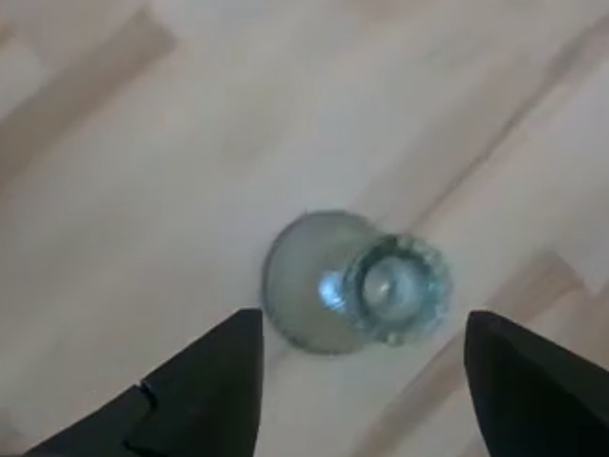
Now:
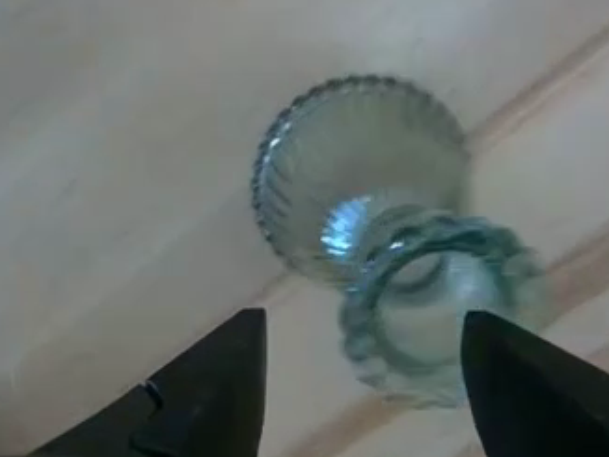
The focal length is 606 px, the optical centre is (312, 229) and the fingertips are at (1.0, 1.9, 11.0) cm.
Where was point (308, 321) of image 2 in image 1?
[307, 382]
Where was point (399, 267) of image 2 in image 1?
[364, 275]
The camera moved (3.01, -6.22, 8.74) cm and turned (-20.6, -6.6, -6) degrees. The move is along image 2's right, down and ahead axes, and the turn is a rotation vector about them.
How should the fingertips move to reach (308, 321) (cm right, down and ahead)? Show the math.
Match in image 1: (307, 382)
Lens distortion: small
Corrected for the turn = (307, 382) rotated by (20.6, 6.6, 6) degrees = (373, 163)
Disparity in y = 163 − 321 = -158 px
Pixels from centre = 163 − 229 = -66 px
Depth = (focal length × move down − pixels from centre × move ahead) / disparity = (606 × (-6.22) − (-66) × 8.74) / (-158) = (-3769.32 − (-576.84)) / (-158) = -3192.48 / (-158) = 20.2 cm
Right of the camera = (x − centre x) × depth / focal length = (308 − 312) × 20.2 / 606 = -0.1 cm
Down from the camera = (y − centre y) × depth / focal length = (321 − 229) × 20.2 / 606 = 3.1 cm
From the fingertips = (right, down, depth) − fingertips = (-0.1, 3.1, 20.2) − (1.0, 1.9, 11.0) = (-1.1, 1.2, 9.2) cm
Between the fingers? no
